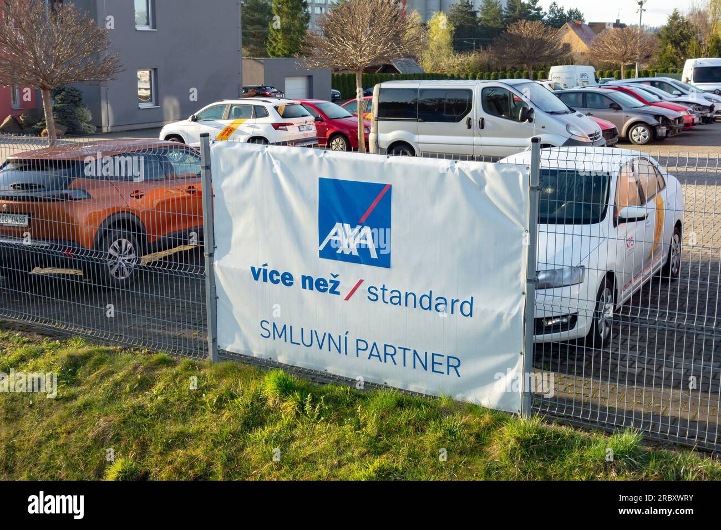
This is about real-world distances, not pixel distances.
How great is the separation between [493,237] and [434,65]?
182ft

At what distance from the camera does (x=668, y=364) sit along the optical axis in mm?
5988

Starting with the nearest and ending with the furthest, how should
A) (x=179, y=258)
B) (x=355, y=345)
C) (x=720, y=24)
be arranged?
1. (x=355, y=345)
2. (x=179, y=258)
3. (x=720, y=24)

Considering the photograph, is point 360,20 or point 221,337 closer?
point 221,337

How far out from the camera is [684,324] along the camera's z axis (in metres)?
4.77

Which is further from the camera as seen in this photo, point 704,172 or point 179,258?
point 179,258

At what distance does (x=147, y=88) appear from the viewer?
32.1 m

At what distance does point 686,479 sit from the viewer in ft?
14.1

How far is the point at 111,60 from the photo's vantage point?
1966cm

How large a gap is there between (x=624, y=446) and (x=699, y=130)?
25471 mm

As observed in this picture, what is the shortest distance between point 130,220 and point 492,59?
47.1 metres

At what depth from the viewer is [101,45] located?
60.3 feet

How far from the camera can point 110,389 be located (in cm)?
588

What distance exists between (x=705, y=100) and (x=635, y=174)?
23648 millimetres

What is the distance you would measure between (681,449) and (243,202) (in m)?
3.52

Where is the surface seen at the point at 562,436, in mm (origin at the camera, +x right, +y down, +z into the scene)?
(1265, 1074, 4770)

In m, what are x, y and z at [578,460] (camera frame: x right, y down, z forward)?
(1.29, 1.16, 4.52)

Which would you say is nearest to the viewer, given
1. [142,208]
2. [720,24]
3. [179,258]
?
[142,208]

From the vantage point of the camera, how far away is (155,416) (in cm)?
552

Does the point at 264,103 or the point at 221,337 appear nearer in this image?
the point at 221,337

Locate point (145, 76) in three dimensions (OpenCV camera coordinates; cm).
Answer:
(-906, -791, 3194)

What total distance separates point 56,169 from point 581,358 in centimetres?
533

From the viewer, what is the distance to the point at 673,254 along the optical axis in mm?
6844
